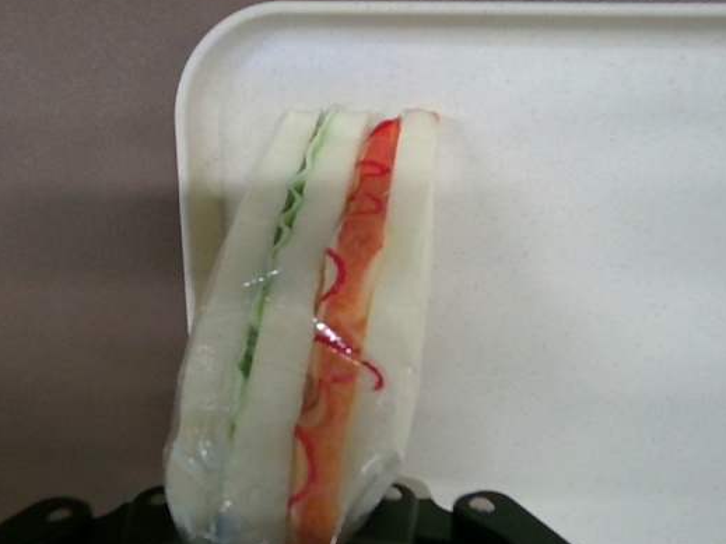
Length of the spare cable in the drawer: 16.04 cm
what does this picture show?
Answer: A plastic-wrapped sandwich with green and orange-red fillings in front of a black gripper, over a white tray on a brownish-grey surface.
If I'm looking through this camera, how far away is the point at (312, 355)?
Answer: 11.8 cm
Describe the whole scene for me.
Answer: A sandwich in clear plastic wrap is held over a white speckled tray with rounded corners, with black gripper parts at the bottom edge. The sandwich has white bread with a wavy green layer and an orange-red filling with thin red strands. The surface beyond the tray is a plain brownish grey.
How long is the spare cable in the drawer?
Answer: 16.04 cm
